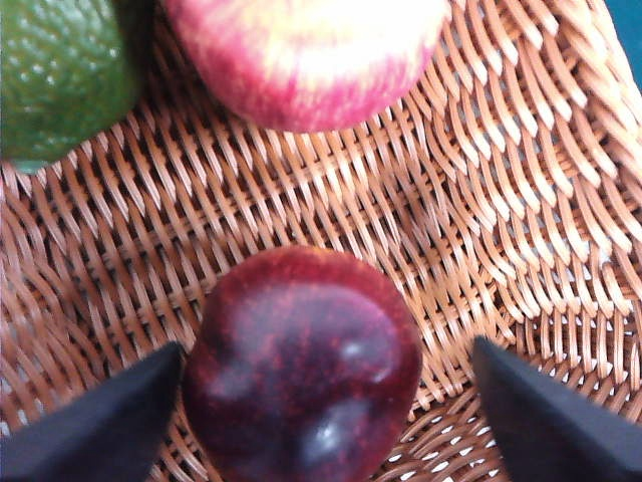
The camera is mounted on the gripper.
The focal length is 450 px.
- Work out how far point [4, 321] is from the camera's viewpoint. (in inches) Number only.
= 4.7
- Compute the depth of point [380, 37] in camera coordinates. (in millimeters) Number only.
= 97
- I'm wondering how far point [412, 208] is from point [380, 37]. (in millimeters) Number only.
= 77
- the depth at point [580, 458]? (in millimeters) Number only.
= 77
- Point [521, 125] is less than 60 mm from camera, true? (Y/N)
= N
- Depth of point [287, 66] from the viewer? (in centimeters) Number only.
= 9.6
